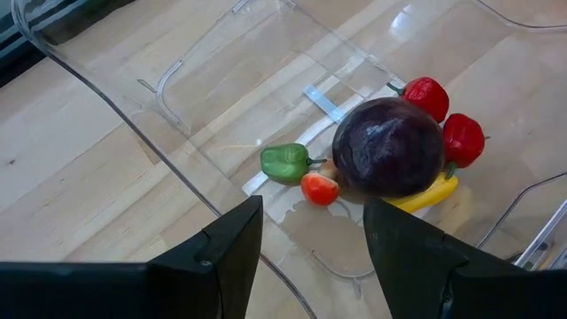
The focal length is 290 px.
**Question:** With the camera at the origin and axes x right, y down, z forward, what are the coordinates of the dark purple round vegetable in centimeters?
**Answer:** (5.9, -0.9, 16.4)

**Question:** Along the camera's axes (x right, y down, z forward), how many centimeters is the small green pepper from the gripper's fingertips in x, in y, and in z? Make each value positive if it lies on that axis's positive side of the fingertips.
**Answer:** (-1.0, -1.9, 9.0)

